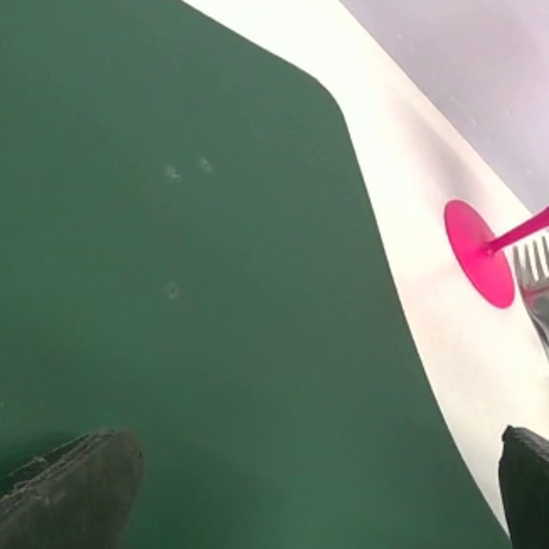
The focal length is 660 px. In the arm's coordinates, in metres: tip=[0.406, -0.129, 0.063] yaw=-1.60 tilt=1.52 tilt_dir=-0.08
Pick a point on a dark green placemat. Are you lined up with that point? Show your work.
Dark green placemat: at (91, 218)
Going straight down, the gripper lands at: (189, 495)
Offset right in the image ≈ -0.047 m
Offset up in the image ≈ 0.067 m
Image right, in the arm's axes = (cos(yaw), sin(yaw)) = (cos(-1.60), sin(-1.60)) = (-0.029, -1.000)
Image up, in the arm's axes = (-sin(yaw), cos(yaw)) = (1.000, -0.029)
Move = offset right · image right + offset up · image up = -0.047 · (-0.029, -1.000) + 0.067 · (1.000, -0.029) = (0.068, 0.045) m
New position = tip + move = (0.406, -0.129) + (0.068, 0.045) = (0.474, -0.084) m
Distance to move = √(0.068² + 0.045²) = 0.082 m
Lined up (within 0.02 m)? 0.082 ≥ 0.02, so no
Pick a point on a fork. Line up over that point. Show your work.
Fork: at (539, 285)
Going straight down, the gripper lands at: (189, 495)
Offset right in the image ≈ 0.243 m
Offset up in the image ≈ 0.227 m
Image right, in the arm's axes = (cos(yaw), sin(yaw)) = (cos(-1.60), sin(-1.60)) = (-0.029, -1.000)
Image up, in the arm's axes = (-sin(yaw), cos(yaw)) = (1.000, -0.029)
Move = offset right · image right + offset up · image up = 0.243 · (-0.029, -1.000) + 0.227 · (1.000, -0.029) = (0.220, -0.250) m
New position = tip + move = (0.406, -0.129) + (0.220, -0.250) = (0.626, -0.379) m
Distance to move = √(0.220² + (-0.250)²) = 0.333 m
Lined up already (within 0.02 m)? 0.333 ≥ 0.02, so no
